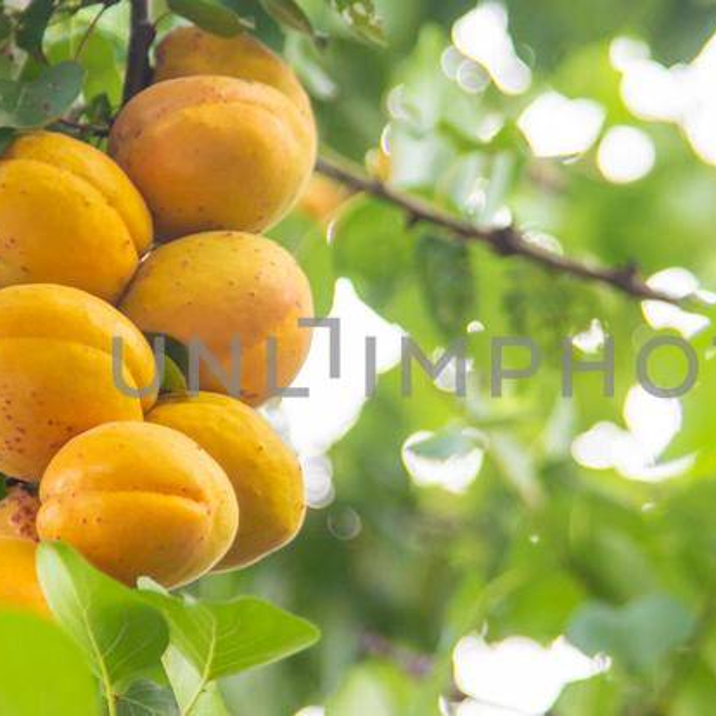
Taking depth into account, the cluster of apricots at (101, 322) and the apricot at (45, 374) are 2.2 centimeters apart.
